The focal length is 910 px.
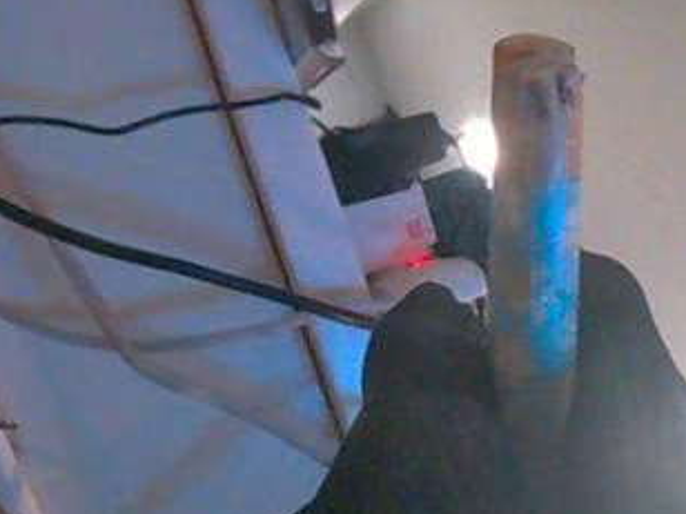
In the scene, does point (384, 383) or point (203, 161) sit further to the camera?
point (203, 161)

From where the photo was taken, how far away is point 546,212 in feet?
0.23

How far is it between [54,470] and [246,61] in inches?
9.21

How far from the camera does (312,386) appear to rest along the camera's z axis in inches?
19.32

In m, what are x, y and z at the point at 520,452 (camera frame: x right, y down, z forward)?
(0.015, 0.017, 0.075)

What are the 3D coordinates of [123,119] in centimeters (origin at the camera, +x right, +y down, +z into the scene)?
(-11.0, -7.0, 46.4)

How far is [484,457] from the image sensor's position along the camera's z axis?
0.228 feet

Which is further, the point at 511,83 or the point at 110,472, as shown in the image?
the point at 110,472

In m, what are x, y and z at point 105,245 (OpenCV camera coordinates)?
(-0.103, -0.005, 0.400)

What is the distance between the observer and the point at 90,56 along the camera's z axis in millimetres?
460

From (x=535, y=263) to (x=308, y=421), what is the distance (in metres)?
0.43

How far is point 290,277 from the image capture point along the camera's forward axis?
476mm

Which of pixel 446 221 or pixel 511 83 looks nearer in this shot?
pixel 511 83

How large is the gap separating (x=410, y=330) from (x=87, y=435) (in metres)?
0.43

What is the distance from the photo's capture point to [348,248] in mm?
474

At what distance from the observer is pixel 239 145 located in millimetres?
477

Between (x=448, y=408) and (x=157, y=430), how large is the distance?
0.43 meters

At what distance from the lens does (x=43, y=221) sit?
400mm

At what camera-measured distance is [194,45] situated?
0.47 meters

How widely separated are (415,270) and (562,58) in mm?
448
